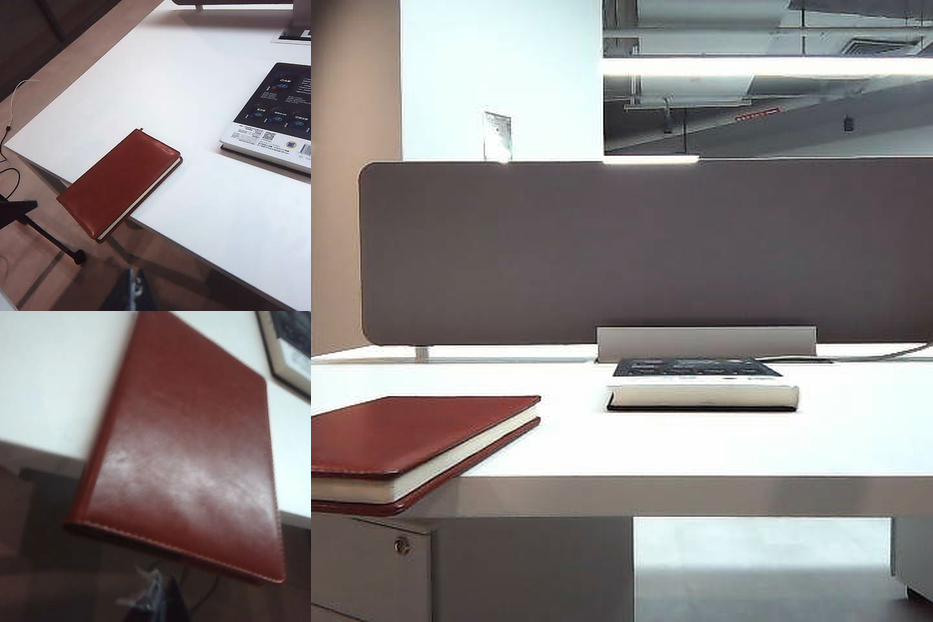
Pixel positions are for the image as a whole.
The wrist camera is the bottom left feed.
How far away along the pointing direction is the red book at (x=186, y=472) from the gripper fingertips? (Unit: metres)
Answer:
approx. 0.100 m
